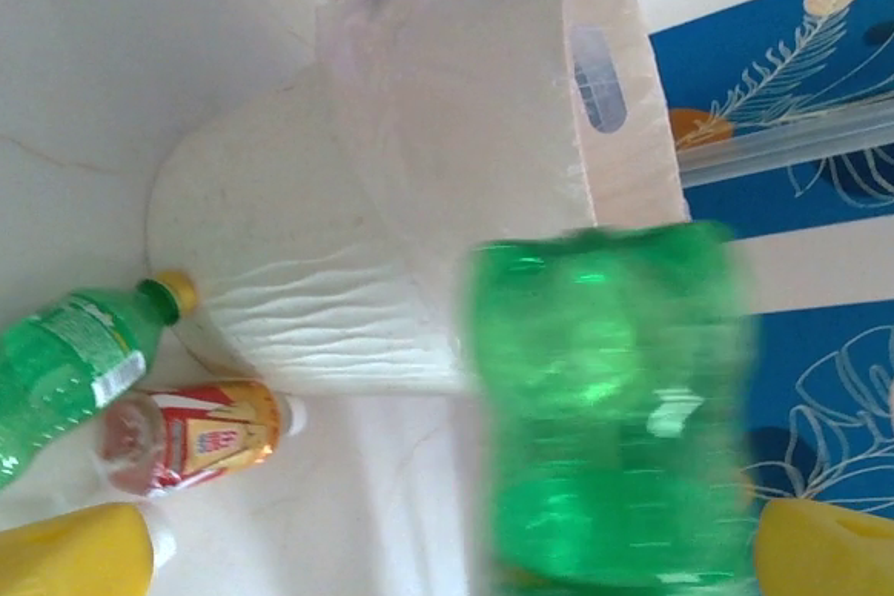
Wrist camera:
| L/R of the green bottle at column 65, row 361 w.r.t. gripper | left |
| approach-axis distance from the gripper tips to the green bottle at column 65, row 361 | 176 mm |
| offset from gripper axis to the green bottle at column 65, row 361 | left: 182 mm, then down: 75 mm |
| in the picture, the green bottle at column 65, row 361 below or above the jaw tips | above |
